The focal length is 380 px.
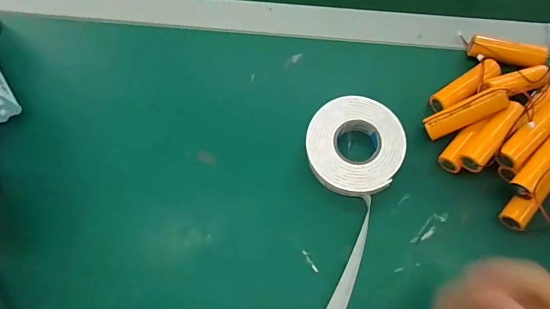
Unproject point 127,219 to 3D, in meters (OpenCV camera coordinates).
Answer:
(-0.153, 0.069, 0.415)

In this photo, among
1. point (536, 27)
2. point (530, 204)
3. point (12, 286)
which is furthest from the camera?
point (536, 27)

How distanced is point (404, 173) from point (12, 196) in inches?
14.22

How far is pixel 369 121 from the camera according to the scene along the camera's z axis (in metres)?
0.346

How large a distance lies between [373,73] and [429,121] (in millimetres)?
96

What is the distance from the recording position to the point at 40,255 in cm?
36.9

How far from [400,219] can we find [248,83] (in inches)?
9.02

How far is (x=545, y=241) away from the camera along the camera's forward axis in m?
0.310

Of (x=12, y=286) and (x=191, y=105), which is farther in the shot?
(x=191, y=105)

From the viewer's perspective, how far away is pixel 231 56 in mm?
440

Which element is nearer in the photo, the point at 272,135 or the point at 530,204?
the point at 530,204

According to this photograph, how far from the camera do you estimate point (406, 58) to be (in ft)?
1.285

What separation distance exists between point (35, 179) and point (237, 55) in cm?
23.5

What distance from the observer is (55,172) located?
0.399 metres

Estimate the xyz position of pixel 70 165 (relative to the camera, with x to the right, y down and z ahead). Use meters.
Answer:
(-0.204, 0.012, 0.407)

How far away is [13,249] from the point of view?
35.9 cm

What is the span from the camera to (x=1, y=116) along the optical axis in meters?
0.381

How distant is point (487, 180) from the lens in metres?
0.331

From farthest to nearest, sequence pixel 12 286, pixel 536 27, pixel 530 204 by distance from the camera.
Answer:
1. pixel 536 27
2. pixel 12 286
3. pixel 530 204

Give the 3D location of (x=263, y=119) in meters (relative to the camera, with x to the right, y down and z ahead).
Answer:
(-0.012, -0.040, 0.449)

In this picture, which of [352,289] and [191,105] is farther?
[191,105]

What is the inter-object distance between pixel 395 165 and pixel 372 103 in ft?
0.203

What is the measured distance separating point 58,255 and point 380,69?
367mm
